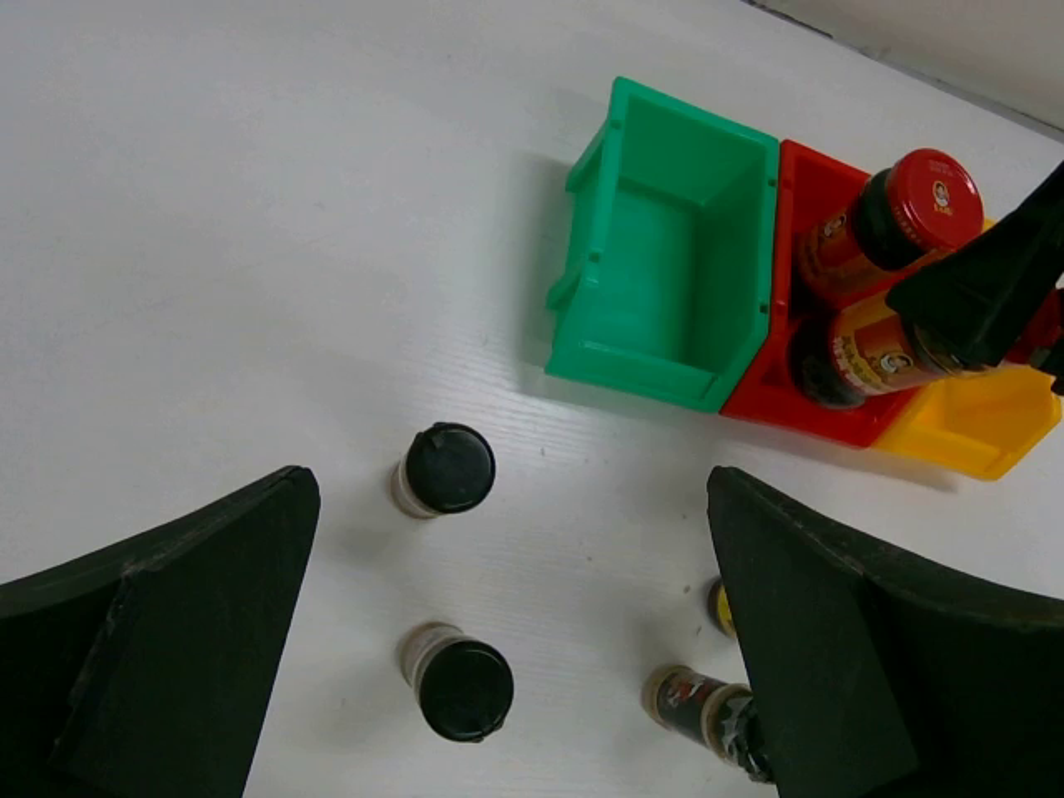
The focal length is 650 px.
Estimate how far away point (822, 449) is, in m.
0.48
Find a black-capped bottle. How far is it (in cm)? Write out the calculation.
Location: (449, 469)
Edges: (409, 449), (481, 500)
Apparent span = √((481 - 409)² + (500 - 449)²) = 88 px
True span ≈ 3.9 cm
Depth = focal length × true span / apparent span = 650 × 3.9 / 88 = 28.8 cm
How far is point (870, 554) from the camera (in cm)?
9.2
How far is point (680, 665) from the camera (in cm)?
41.1
